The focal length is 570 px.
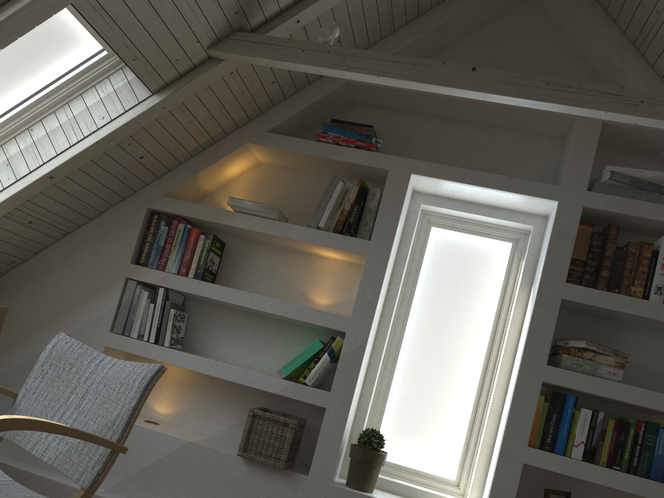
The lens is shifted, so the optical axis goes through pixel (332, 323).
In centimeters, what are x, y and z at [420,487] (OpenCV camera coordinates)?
(38, 71, 245)

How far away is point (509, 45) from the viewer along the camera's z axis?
261 centimetres

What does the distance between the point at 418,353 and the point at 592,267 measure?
83cm

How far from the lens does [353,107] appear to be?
8.85 feet

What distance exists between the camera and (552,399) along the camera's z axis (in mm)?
2215

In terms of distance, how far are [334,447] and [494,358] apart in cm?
82

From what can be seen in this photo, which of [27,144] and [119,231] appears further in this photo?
[119,231]

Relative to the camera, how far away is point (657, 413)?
2251mm

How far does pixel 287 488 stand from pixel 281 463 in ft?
0.37

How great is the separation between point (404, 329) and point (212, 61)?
4.47 ft

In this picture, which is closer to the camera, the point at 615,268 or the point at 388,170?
the point at 615,268

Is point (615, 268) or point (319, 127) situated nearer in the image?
point (615, 268)

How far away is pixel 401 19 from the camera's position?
8.00 ft

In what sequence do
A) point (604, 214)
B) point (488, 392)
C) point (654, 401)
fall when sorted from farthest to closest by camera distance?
point (488, 392)
point (604, 214)
point (654, 401)

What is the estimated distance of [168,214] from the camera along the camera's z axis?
8.62ft

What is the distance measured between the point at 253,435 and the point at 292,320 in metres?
0.52

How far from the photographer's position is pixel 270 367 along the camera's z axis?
2.60 meters

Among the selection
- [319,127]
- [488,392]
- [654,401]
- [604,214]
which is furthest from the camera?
[319,127]

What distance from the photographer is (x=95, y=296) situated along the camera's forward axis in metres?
2.57

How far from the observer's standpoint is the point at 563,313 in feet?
7.91

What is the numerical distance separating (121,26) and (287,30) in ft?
1.99

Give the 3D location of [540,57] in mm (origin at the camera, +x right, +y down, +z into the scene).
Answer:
(941, -1200, 2574)

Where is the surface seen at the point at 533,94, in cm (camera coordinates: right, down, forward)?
(64, -72, 181)
